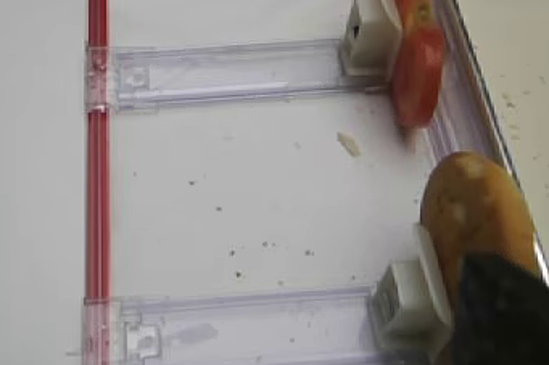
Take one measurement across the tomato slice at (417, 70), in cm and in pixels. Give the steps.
Physical span ≈ 4.7 cm
Edges: (406, 127), (427, 27)
Span in the image = √((427 − 406)² + (127 − 27)²) = 102 px
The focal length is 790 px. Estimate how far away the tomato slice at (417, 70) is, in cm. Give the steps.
Distance = focal length × physical span ÷ span in the image = 790 × 4.7 ÷ 102 = 36.4 cm
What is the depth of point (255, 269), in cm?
34.9
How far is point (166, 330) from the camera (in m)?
0.335
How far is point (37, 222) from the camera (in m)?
0.365
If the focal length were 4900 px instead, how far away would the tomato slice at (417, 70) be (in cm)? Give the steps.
Distance = focal length × physical span ÷ span in the image = 4900 × 4.7 ÷ 102 = 225.8 cm
